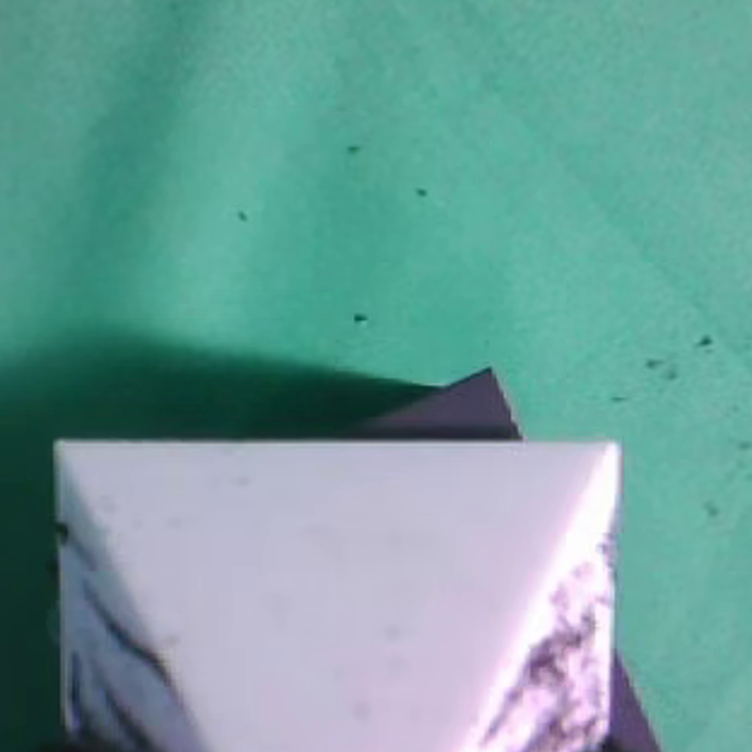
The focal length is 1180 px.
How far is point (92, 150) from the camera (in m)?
0.197
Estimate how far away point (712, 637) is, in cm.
20.5
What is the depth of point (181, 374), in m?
0.198
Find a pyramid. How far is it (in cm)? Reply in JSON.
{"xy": [338, 651], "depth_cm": 10.2}
